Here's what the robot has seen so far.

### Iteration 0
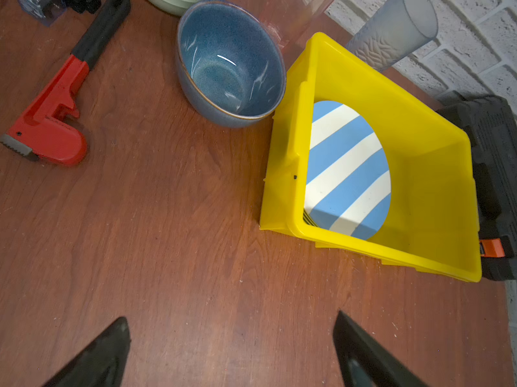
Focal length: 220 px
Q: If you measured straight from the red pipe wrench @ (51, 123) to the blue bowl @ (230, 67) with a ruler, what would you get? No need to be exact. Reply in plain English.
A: It's about 9 inches.
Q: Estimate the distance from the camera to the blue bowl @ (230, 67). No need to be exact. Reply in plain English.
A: 13 inches or so.
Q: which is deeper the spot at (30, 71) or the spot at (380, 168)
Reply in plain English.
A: The spot at (380, 168) is further.
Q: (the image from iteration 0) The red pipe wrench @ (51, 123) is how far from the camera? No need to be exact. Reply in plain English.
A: Close to 8 inches.

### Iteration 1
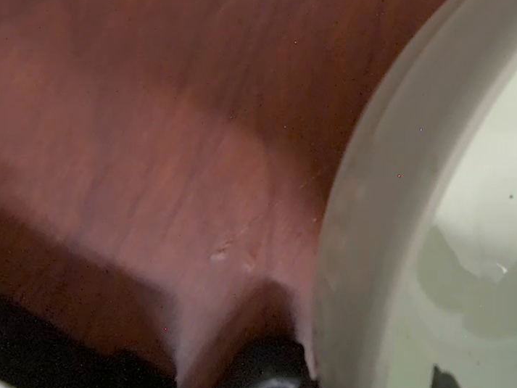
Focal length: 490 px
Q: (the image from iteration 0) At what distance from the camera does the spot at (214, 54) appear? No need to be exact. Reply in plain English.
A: About 12 inches from the camera.
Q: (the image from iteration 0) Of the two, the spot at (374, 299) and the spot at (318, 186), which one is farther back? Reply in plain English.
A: The spot at (374, 299) is further away.
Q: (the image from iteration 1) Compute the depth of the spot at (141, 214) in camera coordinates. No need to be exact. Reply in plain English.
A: About 5 inches.
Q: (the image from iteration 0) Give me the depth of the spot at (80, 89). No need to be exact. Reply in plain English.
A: The depth is 9 inches.
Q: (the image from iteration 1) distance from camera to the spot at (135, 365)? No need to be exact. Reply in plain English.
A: About 6 inches.
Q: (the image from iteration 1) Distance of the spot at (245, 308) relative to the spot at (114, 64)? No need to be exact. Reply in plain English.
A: 3 inches or so.
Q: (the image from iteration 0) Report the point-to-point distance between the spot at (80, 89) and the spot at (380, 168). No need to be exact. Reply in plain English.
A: Roughly 17 inches.
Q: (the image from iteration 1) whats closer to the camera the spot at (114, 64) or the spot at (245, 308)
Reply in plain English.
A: Going with the spot at (114, 64).
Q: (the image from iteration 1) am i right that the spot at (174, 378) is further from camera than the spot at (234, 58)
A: Yes
